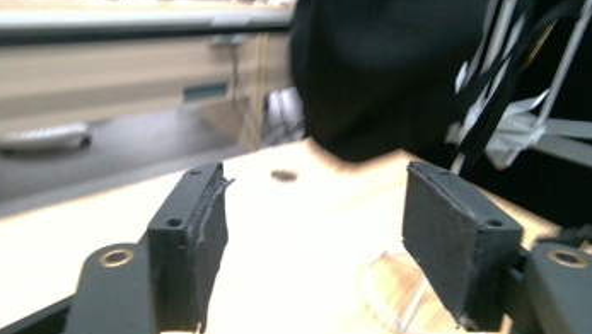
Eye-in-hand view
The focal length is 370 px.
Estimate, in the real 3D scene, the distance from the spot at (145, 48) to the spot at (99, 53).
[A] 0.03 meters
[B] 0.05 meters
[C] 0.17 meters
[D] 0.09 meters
C
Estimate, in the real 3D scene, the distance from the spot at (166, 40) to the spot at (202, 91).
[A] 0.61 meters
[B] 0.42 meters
B
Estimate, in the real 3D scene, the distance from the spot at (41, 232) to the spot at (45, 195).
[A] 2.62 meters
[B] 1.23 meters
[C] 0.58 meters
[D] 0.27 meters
B
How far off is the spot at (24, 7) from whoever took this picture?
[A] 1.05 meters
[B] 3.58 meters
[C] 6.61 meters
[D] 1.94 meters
A
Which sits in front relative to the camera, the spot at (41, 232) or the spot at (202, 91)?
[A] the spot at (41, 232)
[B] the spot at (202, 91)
A
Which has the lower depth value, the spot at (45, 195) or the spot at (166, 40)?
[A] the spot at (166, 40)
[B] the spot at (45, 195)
A
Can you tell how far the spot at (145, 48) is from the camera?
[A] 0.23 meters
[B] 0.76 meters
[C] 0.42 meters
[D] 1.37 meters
D
